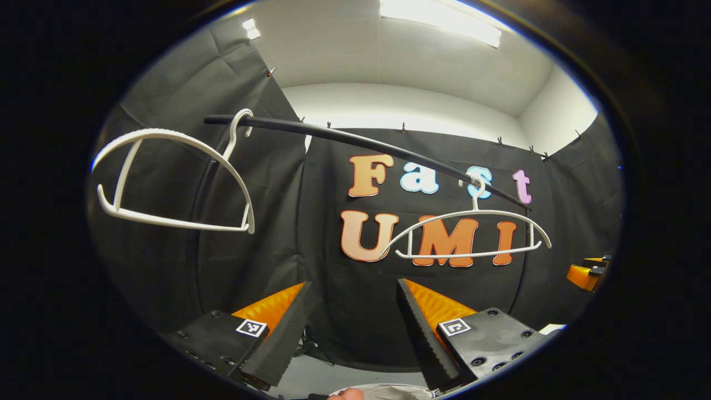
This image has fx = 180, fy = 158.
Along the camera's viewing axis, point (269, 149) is 83 cm out.
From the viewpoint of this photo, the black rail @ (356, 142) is 25 cm away.
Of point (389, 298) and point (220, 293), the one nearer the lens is point (220, 293).
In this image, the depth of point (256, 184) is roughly 76 cm.
